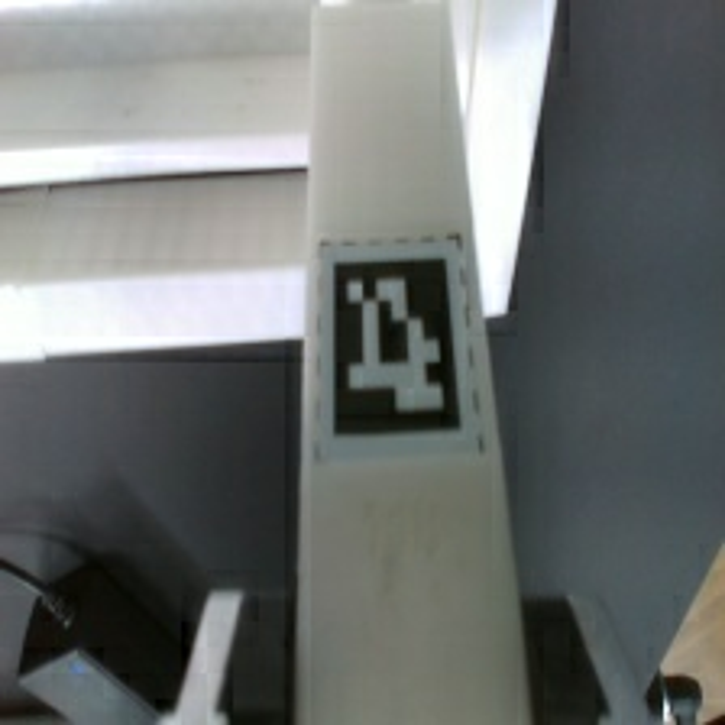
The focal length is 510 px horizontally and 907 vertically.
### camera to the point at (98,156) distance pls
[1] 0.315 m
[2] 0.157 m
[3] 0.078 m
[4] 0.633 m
2

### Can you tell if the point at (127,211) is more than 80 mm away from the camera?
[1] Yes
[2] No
1

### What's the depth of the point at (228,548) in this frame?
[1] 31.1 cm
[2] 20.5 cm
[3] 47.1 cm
1

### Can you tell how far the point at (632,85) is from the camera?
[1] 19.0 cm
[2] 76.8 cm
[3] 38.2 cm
1

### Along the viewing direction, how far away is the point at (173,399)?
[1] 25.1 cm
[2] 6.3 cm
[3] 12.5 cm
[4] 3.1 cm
1

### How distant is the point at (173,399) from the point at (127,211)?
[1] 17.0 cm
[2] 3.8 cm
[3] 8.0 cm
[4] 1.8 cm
3

